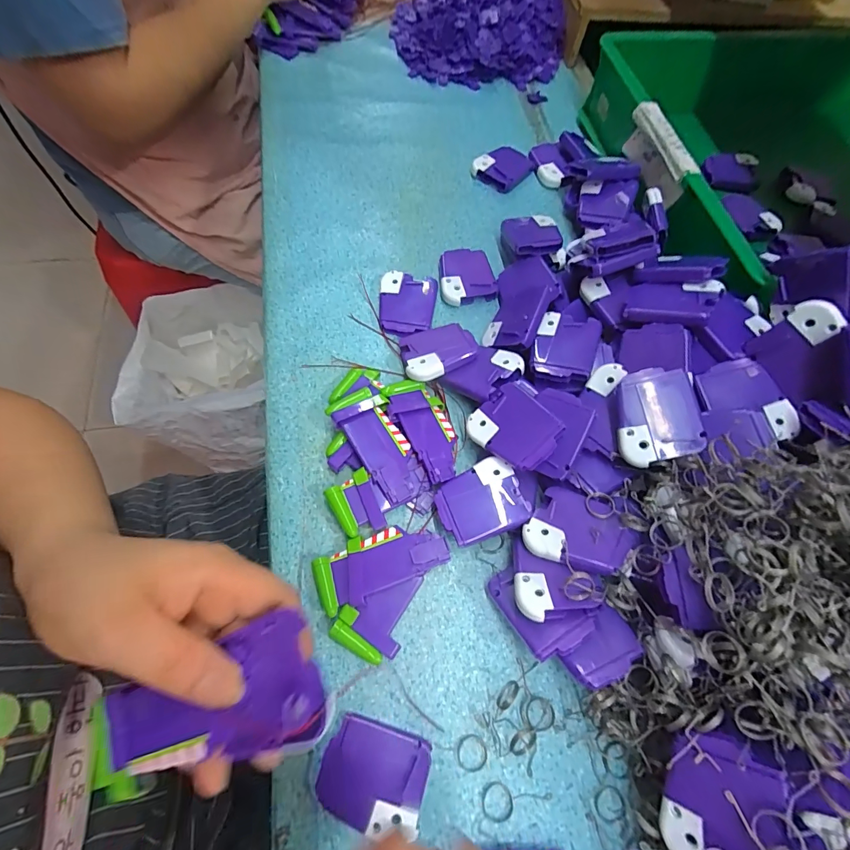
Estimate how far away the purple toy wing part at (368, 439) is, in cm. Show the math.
Edges: (349, 394), (416, 496)
Actual size ≈ 9.2 cm
Size in the image = √((416 - 349)² + (496 - 394)²) = 122 px
Focal length ≈ 410 px
Distance from the camera = focal length × actual size / size in the image = 410 × 9.2 / 122 = 30.9 cm
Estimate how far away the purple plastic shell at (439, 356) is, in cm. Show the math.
Edges: (403, 364), (477, 343)
Actual size ≈ 6.5 cm
Size in the image = √((477 - 403)² + (364 - 343)²) = 77 px
Distance from the camera = focal length × actual size / size in the image = 410 × 6.5 / 77 = 34.6 cm
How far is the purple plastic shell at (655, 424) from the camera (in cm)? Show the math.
Edges: (647, 368), (647, 468)
Actual size ≈ 6.8 cm
Size in the image = 468 - 368 = 100 px
Distance from the camera = focal length × actual size / size in the image = 410 × 6.8 / 100 = 27.9 cm
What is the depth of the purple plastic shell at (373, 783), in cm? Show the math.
Edges: (389, 724), (366, 837)
Actual size ≈ 6.7 cm
Size in the image = √((389 - 366)² + (837 - 724)²) = 115 px
Distance from the camera = focal length × actual size / size in the image = 410 × 6.7 / 115 = 23.9 cm
